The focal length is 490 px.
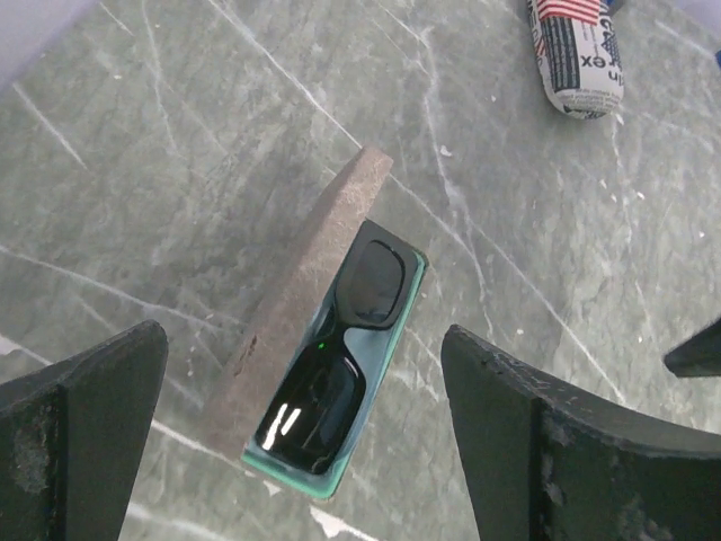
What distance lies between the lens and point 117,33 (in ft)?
0.99

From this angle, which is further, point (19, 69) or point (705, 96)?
point (705, 96)

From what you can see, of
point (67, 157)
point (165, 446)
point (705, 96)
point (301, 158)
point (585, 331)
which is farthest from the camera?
point (705, 96)

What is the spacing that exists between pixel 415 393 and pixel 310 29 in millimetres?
271

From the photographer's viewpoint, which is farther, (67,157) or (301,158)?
(301,158)

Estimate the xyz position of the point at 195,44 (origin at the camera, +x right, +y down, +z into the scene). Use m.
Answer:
(-0.112, -0.153, 0.320)

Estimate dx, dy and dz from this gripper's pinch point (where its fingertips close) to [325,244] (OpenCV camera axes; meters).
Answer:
(0.002, -0.030, 0.069)

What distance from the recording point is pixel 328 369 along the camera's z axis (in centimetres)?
26.1

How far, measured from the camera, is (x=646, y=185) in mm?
440

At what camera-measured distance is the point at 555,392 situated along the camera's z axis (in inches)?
3.69

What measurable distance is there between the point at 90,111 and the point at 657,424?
0.32m

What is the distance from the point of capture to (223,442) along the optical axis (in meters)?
0.18

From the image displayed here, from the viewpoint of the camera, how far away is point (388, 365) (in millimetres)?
287

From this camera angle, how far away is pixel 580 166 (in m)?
0.42

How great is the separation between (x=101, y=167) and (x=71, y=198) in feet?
0.09

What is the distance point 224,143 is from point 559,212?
0.26m

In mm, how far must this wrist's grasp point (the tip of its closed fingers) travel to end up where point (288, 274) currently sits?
76

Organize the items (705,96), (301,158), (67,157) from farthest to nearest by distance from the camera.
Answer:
(705,96) → (301,158) → (67,157)

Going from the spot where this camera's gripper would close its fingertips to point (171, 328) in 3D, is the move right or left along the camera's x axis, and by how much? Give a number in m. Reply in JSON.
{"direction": "left", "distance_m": 0.087}

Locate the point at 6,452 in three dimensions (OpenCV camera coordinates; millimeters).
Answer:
(-54, 28, 70)

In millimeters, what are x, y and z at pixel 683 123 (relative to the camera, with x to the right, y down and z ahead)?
(307, -140, 488)

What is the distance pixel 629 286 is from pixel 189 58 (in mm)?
368

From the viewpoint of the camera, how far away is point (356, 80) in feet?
1.18

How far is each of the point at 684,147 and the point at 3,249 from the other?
0.55 metres

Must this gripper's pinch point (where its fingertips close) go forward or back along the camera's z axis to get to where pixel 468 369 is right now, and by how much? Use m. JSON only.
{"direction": "back", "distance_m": 0.025}

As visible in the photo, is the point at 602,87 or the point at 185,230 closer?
the point at 185,230

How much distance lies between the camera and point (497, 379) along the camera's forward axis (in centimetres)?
10.3
